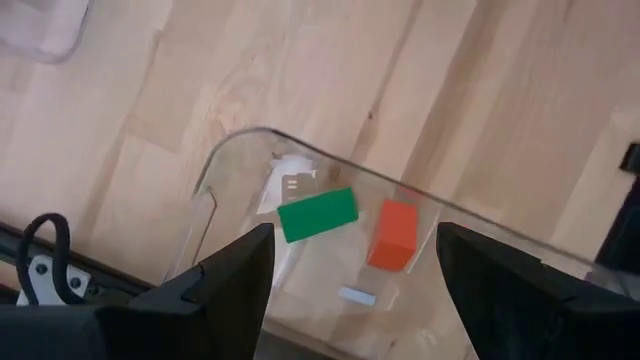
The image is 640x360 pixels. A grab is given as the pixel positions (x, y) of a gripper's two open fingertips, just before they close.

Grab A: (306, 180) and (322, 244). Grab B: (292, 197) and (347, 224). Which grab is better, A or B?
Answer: A

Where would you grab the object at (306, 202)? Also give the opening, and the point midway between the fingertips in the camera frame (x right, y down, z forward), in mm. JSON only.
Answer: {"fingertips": [[312, 181], [327, 240]], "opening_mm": 53, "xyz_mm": [-2, 24, 277]}

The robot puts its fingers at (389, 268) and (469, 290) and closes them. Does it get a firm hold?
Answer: No

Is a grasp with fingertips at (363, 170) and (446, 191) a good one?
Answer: No

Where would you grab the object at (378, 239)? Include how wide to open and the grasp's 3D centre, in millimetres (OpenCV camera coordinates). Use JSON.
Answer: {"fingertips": [[361, 226], [420, 242]], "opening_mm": 52, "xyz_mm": [58, 44, 277]}

